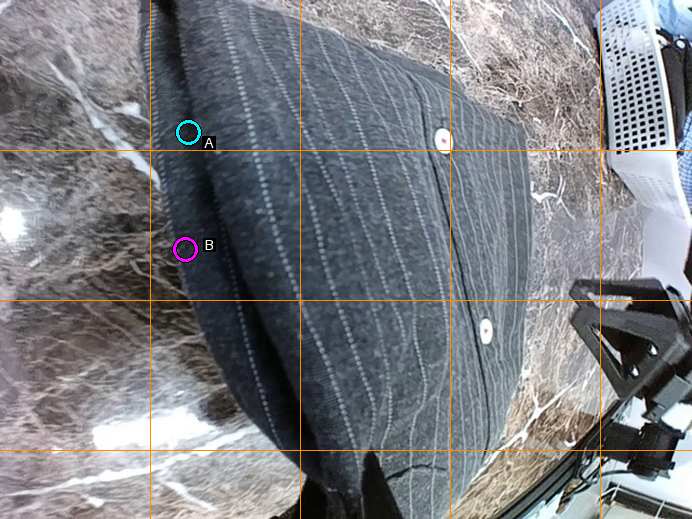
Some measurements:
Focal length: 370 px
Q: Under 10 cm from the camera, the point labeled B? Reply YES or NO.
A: YES
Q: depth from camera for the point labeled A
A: 8.2 cm
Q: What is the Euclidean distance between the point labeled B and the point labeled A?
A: 2.9 cm
